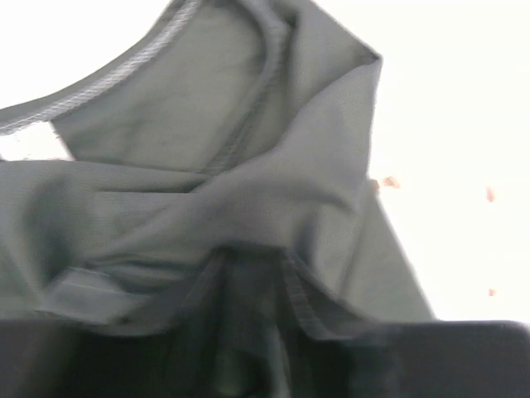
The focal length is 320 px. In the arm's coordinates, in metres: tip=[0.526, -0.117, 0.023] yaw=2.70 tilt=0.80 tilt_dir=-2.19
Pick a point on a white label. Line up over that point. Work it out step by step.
White label: pixel (37, 141)
Where the gripper would land: (252, 254)
Offset right in the picture: about -0.091 m
Offset up in the picture: about 0.051 m
Picture right, in the arm's axes = (cos(yaw), sin(yaw)) = (cos(2.70), sin(2.70)) = (-0.904, 0.427)
Picture up, in the arm's axes = (-sin(yaw), cos(yaw)) = (-0.427, -0.904)
Move = offset right * picture right + offset up * picture up = -0.091 * (-0.904, 0.427) + 0.051 * (-0.427, -0.904) = (0.060, -0.085) m
New position = tip + move = (0.526, -0.117) + (0.060, -0.085) = (0.586, -0.202) m
Length of the move = sqrt(0.060^2 + (-0.085)^2) = 0.104 m
Already lined up (within 0.02 m)? 0.104 >= 0.02, so no
